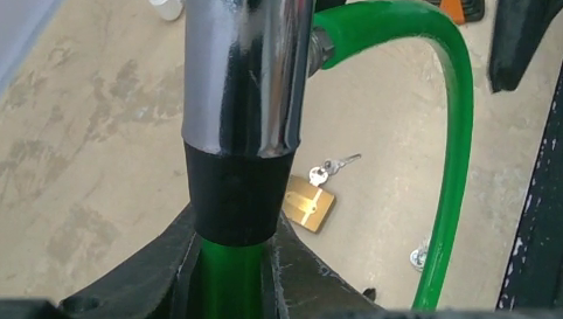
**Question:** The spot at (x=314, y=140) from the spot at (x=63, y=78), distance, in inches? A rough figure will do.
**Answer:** Looks like 15 in.

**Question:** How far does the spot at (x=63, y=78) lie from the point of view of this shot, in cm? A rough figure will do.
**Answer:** Roughly 71 cm from the viewpoint.

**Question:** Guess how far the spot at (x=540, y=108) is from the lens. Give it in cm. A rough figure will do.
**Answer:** Looks like 54 cm.

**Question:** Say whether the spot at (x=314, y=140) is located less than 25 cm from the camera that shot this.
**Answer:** No.

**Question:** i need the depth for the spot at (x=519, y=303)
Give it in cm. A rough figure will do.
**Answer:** About 48 cm.

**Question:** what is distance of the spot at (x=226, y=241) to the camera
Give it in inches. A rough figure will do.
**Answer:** About 4 in from the camera.

